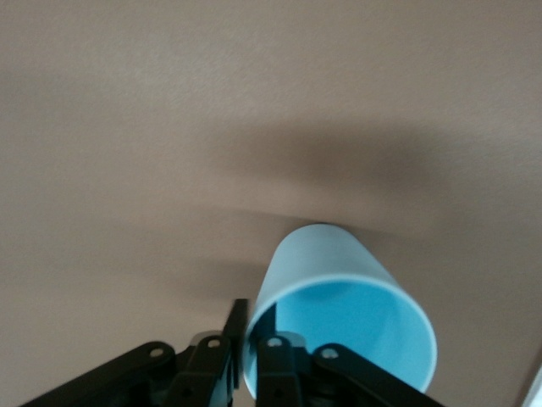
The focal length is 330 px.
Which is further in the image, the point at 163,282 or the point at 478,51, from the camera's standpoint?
the point at 163,282

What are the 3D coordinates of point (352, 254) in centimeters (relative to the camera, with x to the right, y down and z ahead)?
(3.7, 2.2, 15.5)

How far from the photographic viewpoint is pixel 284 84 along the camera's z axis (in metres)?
0.18

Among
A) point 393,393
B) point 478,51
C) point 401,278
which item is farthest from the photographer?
point 401,278

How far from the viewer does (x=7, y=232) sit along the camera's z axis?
0.21 meters

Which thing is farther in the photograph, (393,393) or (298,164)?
(298,164)

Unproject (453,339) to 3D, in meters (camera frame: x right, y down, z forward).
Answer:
(0.118, 0.087, 0.213)

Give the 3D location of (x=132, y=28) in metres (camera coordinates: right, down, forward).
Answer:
(-0.078, -0.098, 0.179)

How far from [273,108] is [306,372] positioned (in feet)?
0.44

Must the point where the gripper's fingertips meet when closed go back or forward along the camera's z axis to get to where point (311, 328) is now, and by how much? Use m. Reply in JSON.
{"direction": "forward", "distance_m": 0.031}

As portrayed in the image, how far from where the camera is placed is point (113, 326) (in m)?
0.23

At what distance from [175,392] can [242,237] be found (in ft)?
0.40

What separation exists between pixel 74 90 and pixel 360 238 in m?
0.19

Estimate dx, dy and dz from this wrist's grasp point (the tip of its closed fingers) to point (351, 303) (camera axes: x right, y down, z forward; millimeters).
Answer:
(58, -3, 37)

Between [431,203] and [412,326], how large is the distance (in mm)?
75

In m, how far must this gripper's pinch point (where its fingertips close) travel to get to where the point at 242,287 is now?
0.05

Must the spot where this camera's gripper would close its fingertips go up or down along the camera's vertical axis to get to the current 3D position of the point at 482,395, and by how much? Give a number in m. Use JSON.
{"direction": "down", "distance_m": 0.066}

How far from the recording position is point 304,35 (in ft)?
0.57

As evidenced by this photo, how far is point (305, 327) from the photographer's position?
19.5cm

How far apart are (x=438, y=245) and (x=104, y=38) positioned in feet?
0.75

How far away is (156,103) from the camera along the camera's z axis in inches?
7.41

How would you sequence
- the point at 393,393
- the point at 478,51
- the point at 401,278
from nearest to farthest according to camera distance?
1. the point at 393,393
2. the point at 478,51
3. the point at 401,278

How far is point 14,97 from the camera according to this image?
0.19 metres

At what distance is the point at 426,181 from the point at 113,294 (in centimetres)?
21.3

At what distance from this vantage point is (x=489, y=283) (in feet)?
0.66

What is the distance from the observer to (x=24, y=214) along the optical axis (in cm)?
21.1
